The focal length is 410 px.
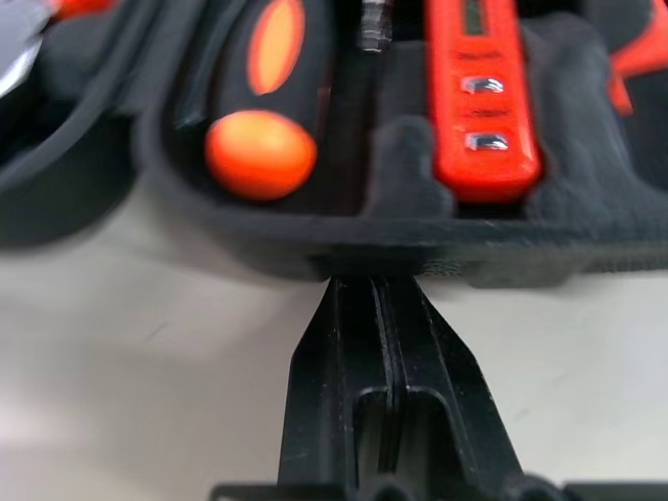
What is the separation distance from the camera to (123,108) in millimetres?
93

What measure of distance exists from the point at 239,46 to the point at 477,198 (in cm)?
6.8

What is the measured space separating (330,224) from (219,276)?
0.048 metres

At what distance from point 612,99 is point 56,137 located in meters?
0.126

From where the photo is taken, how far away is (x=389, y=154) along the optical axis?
85mm

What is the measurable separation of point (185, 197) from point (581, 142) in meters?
0.080

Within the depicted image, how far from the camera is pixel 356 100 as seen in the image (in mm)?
109

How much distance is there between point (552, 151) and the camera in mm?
82

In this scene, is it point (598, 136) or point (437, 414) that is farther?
point (598, 136)

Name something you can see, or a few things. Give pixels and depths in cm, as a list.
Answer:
- screwdriver handle (264, 114): 9.2 cm

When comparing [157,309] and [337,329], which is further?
[157,309]

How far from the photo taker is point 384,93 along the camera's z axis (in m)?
0.103

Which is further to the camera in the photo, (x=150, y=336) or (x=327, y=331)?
(x=150, y=336)

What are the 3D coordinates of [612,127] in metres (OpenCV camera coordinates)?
(0.059, -0.027, 0.086)

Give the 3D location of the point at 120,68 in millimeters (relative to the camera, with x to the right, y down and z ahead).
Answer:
(-50, -44, 96)

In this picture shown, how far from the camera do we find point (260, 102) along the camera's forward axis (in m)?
0.093

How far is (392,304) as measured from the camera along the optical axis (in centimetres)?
7.4

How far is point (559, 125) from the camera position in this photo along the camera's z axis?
0.279ft
